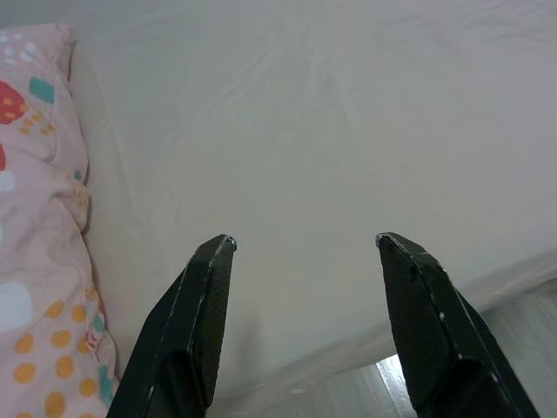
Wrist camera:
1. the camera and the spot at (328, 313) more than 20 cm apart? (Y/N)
Y
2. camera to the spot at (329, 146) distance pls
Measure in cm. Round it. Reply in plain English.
The distance between the lens and the spot at (329, 146) is 40 cm.
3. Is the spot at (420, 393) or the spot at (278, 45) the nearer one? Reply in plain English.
Comparing the spot at (420, 393) with the spot at (278, 45), the nearer to the camera is the spot at (420, 393).
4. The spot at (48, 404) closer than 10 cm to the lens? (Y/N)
N
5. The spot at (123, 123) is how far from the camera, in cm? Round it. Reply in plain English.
From where the picture was taken, the spot at (123, 123) is about 47 cm away.
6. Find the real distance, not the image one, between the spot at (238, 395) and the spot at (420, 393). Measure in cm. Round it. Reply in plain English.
The spot at (238, 395) and the spot at (420, 393) sit about 30 cm from each other.
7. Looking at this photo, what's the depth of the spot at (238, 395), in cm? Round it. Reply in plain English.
The camera is separated from the spot at (238, 395) by 34 cm.
